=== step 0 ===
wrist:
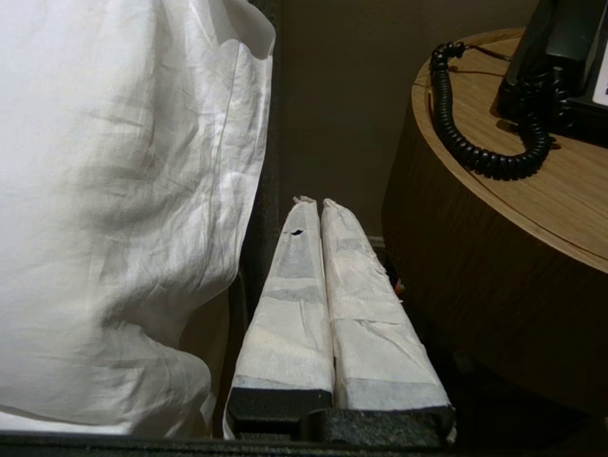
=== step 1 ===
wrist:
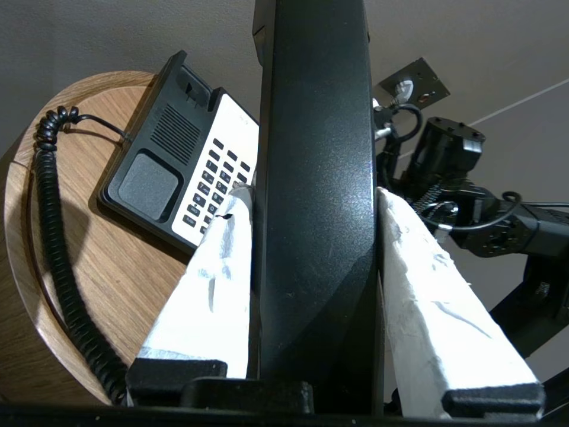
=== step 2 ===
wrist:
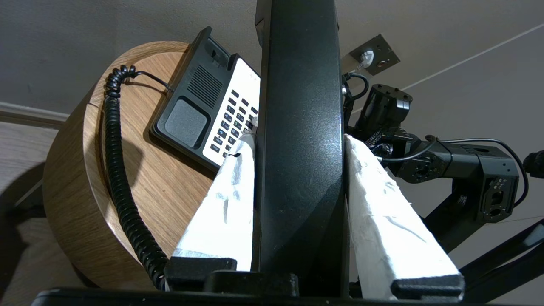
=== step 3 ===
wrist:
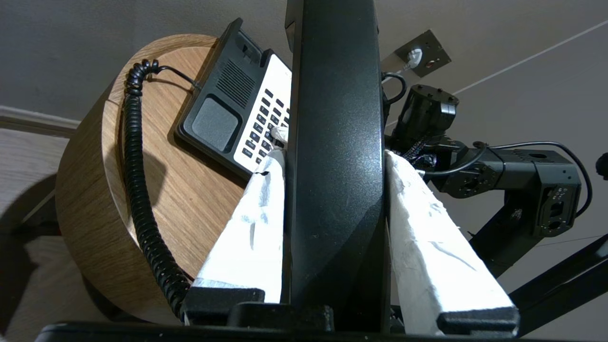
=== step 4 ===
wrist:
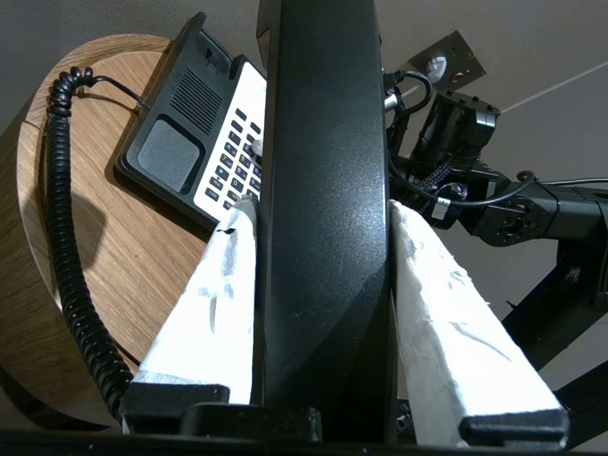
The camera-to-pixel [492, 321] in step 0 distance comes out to 0.36 meters.
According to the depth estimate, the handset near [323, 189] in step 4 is 0.10 meters from the camera.
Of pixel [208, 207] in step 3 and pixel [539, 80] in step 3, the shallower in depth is pixel [208, 207] in step 3.
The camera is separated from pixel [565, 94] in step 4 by 0.87 meters.
